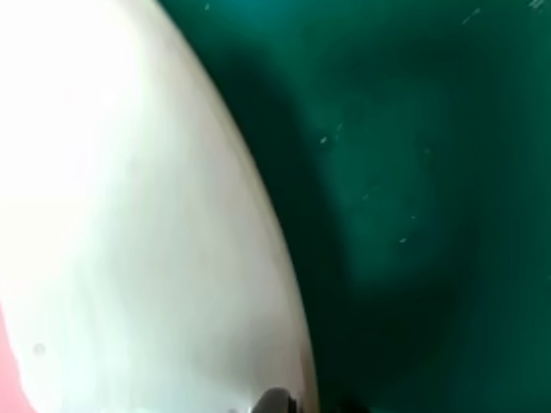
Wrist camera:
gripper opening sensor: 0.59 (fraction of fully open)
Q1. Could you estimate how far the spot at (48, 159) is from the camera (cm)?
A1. ~10.6 cm.

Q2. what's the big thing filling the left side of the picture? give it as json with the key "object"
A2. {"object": "smooth white thing with a curved edge"}

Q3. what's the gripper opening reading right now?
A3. the gripper opening reads 0.59 of fully open.

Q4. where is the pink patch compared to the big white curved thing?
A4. next to it, at its lower left

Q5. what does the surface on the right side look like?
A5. dark green with small pale specks

